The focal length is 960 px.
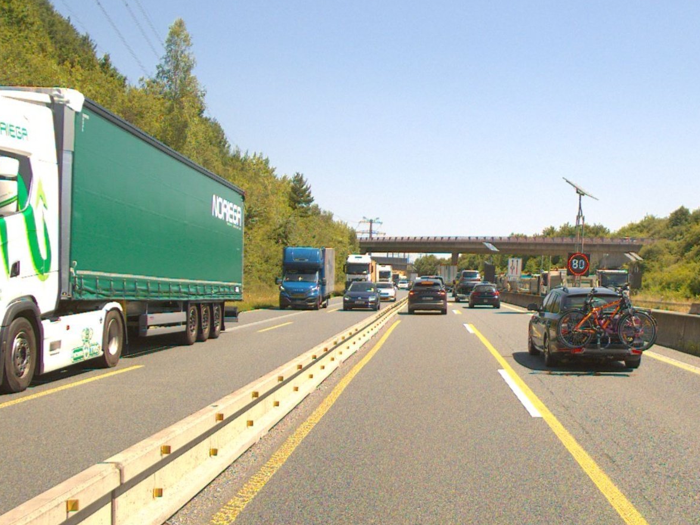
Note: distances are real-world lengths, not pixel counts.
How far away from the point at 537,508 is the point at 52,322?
372 inches

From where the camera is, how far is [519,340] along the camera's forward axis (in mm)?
25017

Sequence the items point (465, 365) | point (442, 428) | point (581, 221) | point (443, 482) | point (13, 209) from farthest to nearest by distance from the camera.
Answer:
point (581, 221), point (465, 365), point (13, 209), point (442, 428), point (443, 482)

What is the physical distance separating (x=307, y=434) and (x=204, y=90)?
7079cm

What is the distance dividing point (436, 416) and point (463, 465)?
3.04 meters

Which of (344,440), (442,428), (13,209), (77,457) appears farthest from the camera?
(13,209)

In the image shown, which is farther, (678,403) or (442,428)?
(678,403)

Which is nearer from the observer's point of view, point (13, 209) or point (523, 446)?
point (523, 446)

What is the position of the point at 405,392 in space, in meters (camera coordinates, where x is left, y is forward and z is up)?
(-0.78, 13.54, -1.75)

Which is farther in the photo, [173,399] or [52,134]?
[52,134]

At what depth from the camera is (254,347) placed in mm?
21887

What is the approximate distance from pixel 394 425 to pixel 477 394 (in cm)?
302

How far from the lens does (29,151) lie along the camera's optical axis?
44.8ft

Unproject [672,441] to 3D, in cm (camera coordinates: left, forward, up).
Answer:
(-321, 931, -170)

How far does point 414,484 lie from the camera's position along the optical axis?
7259 millimetres

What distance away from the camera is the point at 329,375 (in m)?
15.2

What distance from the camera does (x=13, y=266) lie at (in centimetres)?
1312

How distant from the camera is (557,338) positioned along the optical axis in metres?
15.8

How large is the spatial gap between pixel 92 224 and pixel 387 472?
30.9 ft

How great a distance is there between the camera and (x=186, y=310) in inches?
906

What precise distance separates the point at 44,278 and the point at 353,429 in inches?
237

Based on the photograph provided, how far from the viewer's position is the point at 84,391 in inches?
540

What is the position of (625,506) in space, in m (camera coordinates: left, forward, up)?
(-1.92, 6.54, -1.63)
